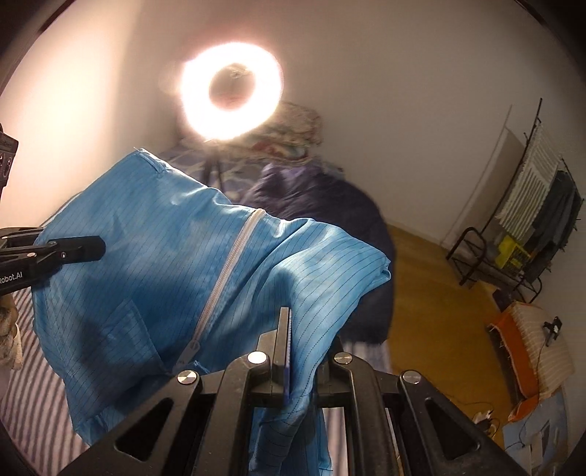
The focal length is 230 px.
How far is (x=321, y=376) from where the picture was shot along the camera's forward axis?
0.075 metres

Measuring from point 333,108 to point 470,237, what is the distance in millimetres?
1624

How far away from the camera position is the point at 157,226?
0.157m

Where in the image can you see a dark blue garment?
[330,227]

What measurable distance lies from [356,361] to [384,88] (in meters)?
1.727

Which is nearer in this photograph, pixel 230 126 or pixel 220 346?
pixel 220 346

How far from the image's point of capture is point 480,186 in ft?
4.773

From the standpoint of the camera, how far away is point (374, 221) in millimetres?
474

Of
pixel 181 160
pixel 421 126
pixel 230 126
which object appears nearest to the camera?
pixel 230 126

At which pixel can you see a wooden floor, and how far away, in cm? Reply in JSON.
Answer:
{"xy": [432, 293], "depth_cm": 122.2}

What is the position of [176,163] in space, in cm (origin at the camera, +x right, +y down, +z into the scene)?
(-53.0, -39.3, 84.0)

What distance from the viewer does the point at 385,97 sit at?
1.220 metres

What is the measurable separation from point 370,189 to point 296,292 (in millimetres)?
1741

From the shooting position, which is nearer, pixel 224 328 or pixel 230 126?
pixel 224 328

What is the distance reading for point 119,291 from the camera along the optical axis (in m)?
0.129

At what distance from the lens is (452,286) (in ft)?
4.396

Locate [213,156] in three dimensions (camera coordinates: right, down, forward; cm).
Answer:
(-25.1, -28.9, 60.4)

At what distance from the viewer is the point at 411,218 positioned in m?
1.777

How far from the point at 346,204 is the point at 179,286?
0.395 metres
